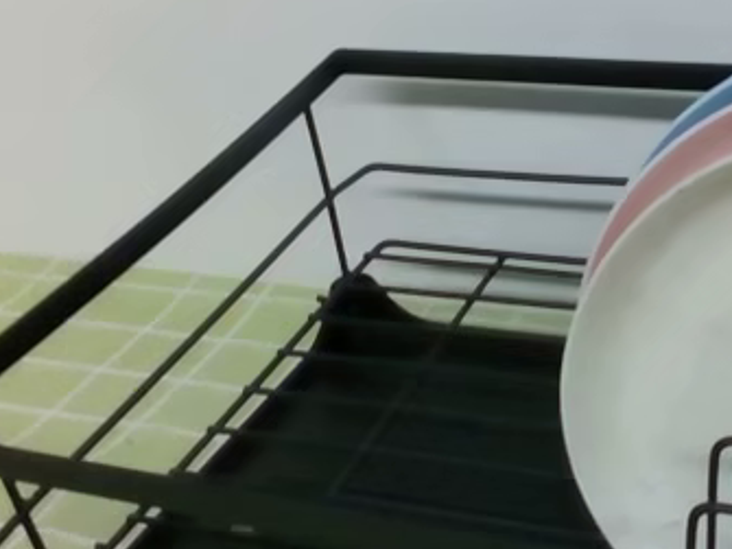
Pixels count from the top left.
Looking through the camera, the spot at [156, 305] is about 28 in away.
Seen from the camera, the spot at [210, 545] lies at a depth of 20 in.
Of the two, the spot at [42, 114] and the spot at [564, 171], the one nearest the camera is the spot at [564, 171].
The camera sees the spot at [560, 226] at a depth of 25 in.
